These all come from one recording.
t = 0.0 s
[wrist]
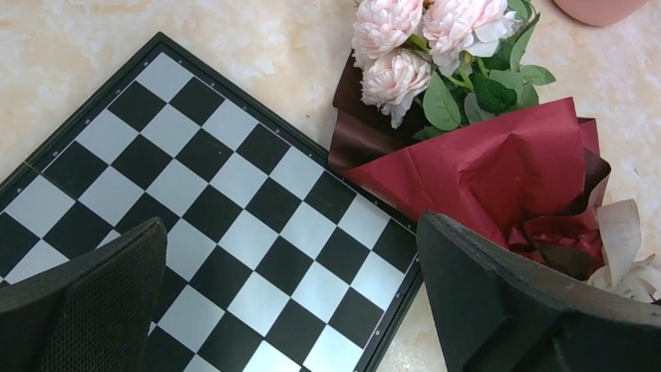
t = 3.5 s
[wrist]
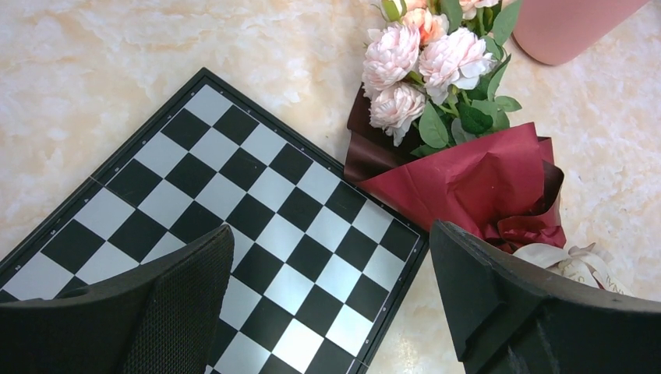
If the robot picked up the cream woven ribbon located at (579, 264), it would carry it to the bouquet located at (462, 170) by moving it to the left in the frame.
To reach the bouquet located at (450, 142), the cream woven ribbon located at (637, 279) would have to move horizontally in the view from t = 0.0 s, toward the left.
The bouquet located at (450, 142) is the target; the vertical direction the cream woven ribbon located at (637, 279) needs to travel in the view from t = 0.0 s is up.
